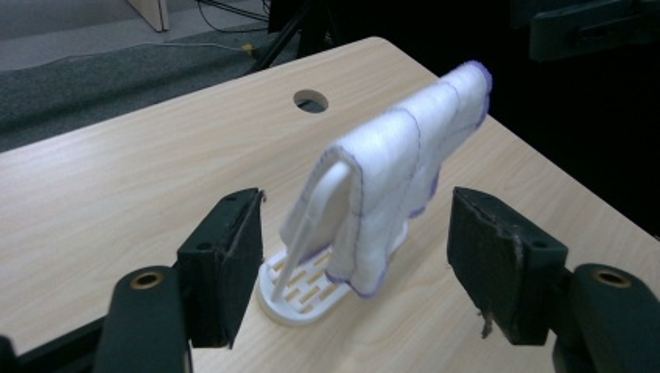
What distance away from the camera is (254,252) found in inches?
3.65

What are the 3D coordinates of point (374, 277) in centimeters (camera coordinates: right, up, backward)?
(2.7, -5.5, -20.4)

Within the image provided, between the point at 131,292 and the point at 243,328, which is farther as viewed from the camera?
the point at 243,328

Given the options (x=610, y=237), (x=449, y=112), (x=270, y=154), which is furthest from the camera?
(x=610, y=237)

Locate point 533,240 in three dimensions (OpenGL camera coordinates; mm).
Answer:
(42, -11, -70)

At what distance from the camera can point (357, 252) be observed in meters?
0.178

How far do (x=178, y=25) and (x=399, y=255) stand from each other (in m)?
1.616

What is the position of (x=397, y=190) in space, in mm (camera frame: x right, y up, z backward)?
(35, -2, -174)

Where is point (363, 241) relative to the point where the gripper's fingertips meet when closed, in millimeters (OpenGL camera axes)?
(7, -20, -57)

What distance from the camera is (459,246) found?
3.71 inches

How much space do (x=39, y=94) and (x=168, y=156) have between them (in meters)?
1.139

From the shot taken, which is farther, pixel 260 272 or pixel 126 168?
pixel 126 168

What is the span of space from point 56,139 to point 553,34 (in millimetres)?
424

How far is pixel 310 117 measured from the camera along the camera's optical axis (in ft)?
1.454

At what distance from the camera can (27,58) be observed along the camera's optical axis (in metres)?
1.193

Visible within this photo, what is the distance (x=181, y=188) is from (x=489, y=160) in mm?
402

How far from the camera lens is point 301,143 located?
1.350 feet

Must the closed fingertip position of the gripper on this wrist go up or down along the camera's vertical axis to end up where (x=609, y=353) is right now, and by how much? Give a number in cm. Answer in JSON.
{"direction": "down", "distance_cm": 1.7}

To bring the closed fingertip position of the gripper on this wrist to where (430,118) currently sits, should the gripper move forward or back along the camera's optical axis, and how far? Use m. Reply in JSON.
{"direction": "forward", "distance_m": 0.059}

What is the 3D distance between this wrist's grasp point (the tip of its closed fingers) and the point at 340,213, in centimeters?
5.8

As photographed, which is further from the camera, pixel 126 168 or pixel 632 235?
pixel 632 235

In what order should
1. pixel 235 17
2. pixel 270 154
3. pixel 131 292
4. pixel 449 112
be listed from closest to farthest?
pixel 131 292, pixel 449 112, pixel 270 154, pixel 235 17

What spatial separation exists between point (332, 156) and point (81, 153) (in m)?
0.309

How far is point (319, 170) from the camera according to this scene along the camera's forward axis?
15.6 centimetres

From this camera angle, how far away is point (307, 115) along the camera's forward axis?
17.44 inches

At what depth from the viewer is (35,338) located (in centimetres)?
23.7

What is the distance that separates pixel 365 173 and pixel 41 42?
5.409ft
